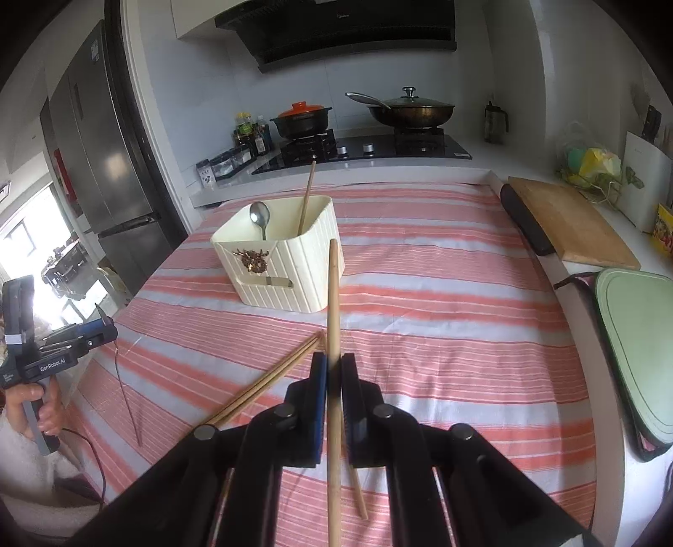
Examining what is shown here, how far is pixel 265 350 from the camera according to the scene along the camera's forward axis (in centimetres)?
33.5

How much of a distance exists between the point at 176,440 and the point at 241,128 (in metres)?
1.260

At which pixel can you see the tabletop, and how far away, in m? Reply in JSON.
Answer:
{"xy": [442, 319], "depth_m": 0.316}

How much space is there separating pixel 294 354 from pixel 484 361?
0.235 m

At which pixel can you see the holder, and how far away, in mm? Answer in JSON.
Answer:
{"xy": [290, 269], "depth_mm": 316}

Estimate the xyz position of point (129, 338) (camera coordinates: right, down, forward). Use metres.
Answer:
(-0.413, 0.099, 0.400)

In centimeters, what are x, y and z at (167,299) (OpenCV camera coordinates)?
(-34.9, 1.9, 46.6)

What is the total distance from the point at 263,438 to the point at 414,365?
0.248m

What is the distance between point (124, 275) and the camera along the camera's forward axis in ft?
4.293

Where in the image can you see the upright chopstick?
(306, 197)

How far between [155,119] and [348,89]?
0.841 meters

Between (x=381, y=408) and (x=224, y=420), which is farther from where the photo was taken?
(x=224, y=420)

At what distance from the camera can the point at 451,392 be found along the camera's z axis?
0.243 meters

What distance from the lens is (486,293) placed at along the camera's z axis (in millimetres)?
330

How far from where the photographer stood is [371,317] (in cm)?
34.4

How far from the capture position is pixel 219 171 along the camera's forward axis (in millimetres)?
886

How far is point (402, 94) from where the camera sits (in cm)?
89.1

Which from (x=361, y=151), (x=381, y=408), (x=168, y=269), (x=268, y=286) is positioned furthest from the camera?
(x=361, y=151)

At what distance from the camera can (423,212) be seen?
1.729ft

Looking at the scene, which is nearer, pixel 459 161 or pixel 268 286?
pixel 268 286

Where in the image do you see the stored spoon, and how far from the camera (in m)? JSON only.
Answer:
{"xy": [260, 216], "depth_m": 0.415}
